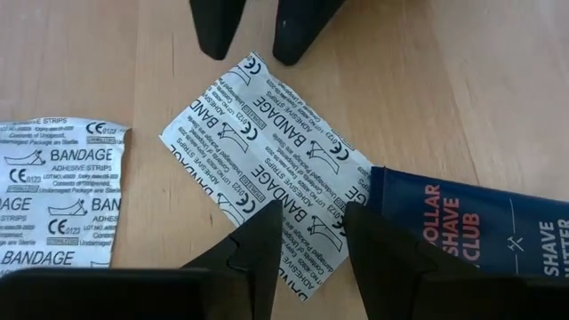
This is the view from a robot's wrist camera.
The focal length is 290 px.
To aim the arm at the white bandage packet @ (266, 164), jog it 2 cm to the left and 2 cm up.
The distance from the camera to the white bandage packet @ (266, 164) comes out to 11 cm.
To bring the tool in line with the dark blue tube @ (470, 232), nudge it right.
